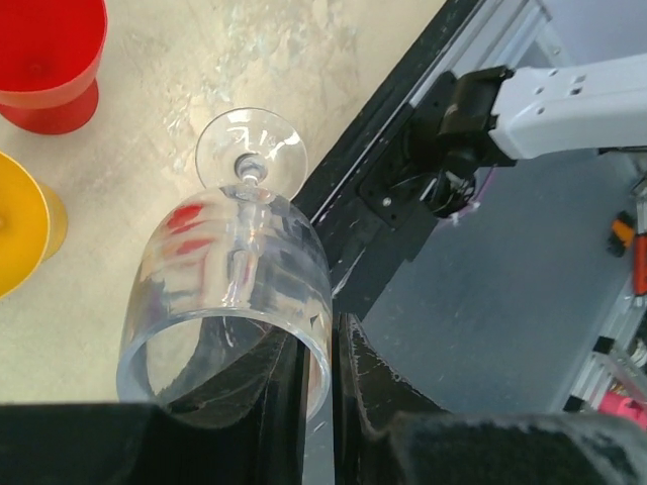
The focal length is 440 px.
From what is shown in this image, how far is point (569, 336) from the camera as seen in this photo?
0.653 metres

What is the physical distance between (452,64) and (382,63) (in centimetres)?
10.2

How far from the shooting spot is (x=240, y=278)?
0.125 meters

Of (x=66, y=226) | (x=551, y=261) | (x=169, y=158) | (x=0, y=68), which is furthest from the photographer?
(x=551, y=261)

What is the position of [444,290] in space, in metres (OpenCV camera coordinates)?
(0.152, 0.060, 0.538)

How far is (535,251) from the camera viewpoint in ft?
2.000

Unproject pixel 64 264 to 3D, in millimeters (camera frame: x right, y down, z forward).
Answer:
(-215, 18, 369)

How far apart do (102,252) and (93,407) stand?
387mm

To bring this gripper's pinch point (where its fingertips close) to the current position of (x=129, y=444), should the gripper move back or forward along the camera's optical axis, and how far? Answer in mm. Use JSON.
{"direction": "back", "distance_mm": 117}

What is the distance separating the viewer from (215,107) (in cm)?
41.5

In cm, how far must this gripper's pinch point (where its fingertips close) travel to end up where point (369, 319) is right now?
35.4

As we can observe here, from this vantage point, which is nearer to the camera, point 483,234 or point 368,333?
point 368,333

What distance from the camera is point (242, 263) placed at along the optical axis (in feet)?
0.427

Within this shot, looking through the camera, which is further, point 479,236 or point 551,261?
point 551,261

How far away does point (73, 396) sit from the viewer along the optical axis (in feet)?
1.234

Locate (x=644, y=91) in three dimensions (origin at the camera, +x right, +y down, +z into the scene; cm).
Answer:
(20.1, -9.5, 26.0)

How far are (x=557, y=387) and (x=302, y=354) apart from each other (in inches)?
26.84

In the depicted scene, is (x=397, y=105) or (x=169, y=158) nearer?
(x=169, y=158)

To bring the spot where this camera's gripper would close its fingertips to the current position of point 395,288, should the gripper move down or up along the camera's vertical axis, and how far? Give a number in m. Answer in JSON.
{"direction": "down", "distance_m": 0.028}

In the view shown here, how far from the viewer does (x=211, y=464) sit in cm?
4.2

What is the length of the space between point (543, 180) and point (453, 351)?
0.281m

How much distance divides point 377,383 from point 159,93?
38.3 cm

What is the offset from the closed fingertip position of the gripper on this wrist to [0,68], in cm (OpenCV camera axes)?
(-20.2, -13.5, 13.3)

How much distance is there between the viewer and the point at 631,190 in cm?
70.6

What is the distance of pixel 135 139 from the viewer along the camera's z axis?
387 millimetres

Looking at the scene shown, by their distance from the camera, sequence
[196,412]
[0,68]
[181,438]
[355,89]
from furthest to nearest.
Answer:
[355,89]
[0,68]
[196,412]
[181,438]

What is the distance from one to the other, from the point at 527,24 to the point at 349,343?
636 millimetres
